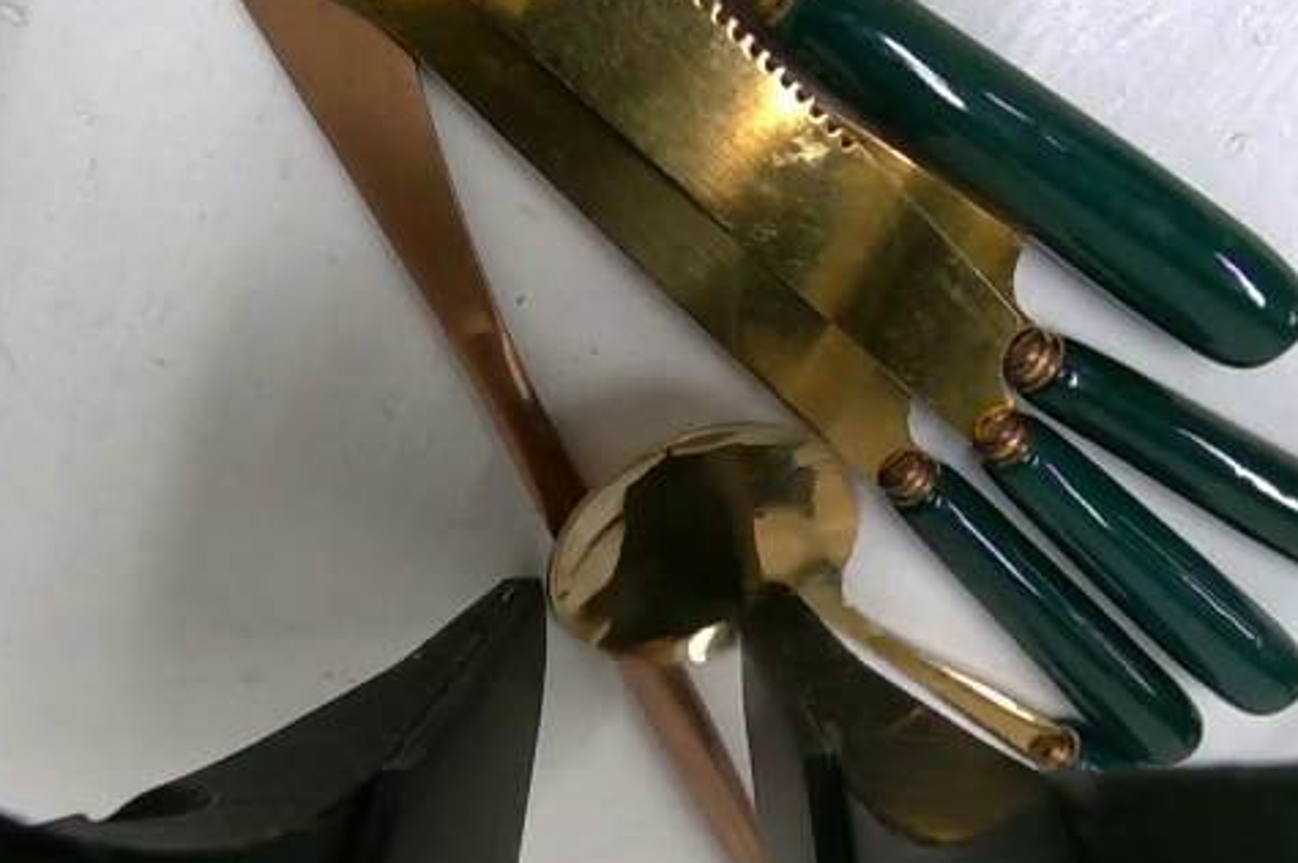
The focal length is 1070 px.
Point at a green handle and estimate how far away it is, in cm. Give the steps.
Position in the image: (1053, 170)
Edges: (1002, 214), (1073, 111)
Span in pixels = √((1073 − 1002)² + (214 − 111)²) = 125 px
Physical span ≈ 1.3 cm
Depth = focal length × physical span / span in pixels = 1070 × 1.3 / 125 = 11.1 cm
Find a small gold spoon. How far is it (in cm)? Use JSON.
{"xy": [736, 512], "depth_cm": 13.5}
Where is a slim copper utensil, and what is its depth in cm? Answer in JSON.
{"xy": [359, 83], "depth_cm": 10.9}
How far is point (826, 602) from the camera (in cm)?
14.9
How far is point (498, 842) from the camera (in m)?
0.118
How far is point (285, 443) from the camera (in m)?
0.131
